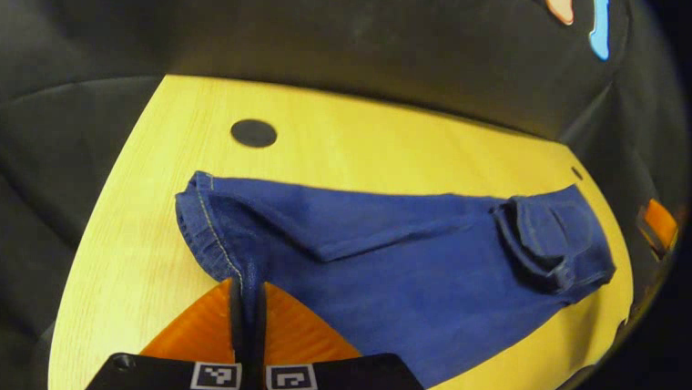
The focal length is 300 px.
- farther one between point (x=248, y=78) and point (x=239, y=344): Point (x=248, y=78).
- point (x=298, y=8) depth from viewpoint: 30.2 cm.
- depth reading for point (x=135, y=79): 31.7 cm.
